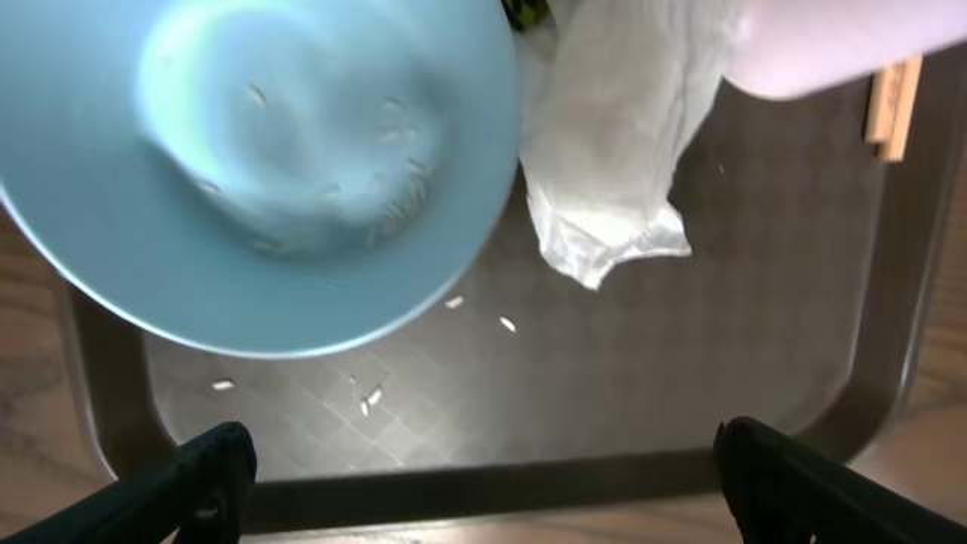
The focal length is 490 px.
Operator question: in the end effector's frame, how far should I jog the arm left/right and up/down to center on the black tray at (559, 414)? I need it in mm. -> right 29 mm, then down 62 mm
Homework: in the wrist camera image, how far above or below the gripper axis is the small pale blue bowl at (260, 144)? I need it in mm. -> up 41 mm
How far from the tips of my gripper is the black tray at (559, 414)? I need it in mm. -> 103 mm
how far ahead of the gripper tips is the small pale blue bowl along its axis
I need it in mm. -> 85 mm
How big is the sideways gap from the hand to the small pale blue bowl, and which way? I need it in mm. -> left 70 mm
